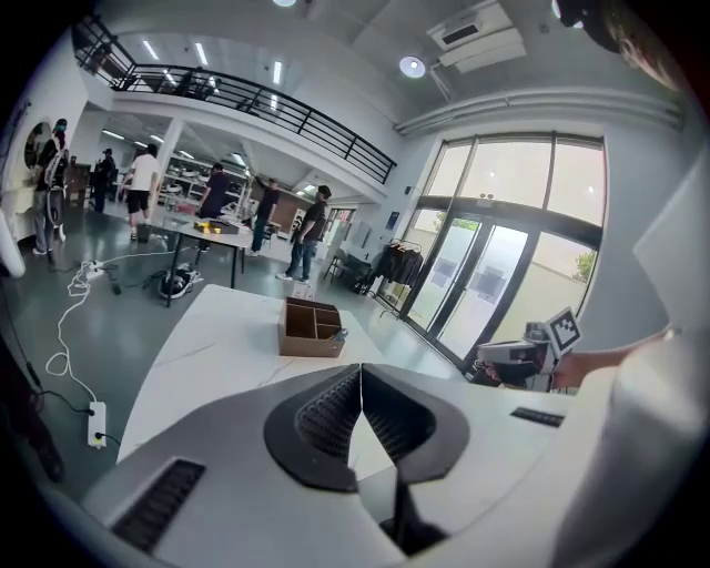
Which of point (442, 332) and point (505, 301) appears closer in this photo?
point (505, 301)

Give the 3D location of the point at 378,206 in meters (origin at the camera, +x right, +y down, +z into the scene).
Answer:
(0.612, -2.134, 4.398)

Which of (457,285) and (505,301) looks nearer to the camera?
(505,301)

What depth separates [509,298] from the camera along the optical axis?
6.272ft

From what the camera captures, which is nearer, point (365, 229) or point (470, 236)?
point (470, 236)

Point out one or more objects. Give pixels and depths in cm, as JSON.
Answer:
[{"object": "box", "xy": [311, 328], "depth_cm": 53.5}]

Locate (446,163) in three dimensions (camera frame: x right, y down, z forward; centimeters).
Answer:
(214.9, -288.6, 324.7)

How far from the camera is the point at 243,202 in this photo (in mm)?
3234

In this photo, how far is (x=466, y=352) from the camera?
2286 mm

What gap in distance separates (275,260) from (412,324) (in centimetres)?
346.7

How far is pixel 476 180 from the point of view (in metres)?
2.605

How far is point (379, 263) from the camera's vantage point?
139.05 inches

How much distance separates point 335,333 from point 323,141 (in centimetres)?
455.0

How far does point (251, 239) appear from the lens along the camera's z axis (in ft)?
5.228

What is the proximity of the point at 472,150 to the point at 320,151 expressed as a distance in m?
3.300

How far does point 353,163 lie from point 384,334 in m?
4.058

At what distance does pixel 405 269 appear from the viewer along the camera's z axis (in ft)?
10.036

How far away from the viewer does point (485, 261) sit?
2.328 metres
